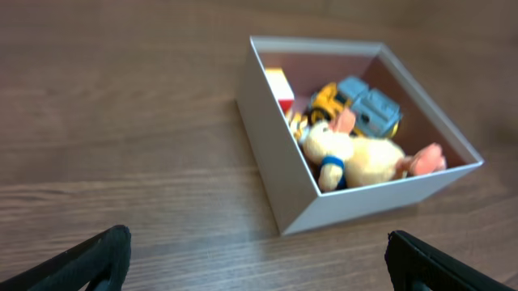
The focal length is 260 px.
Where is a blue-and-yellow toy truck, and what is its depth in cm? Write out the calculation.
Pixel: (375, 108)
Opposite edges: (313, 95), (401, 116)
Size in pixels = √((401 − 313)² + (116 − 95)²) = 90 px
True size ≈ 10.7 cm
Distance from the camera = focal length × true size ÷ size in pixels = 260 × 10.7 ÷ 90 = 30.9 cm
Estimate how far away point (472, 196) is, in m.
0.35
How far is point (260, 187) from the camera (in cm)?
28.5
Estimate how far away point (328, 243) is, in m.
0.27
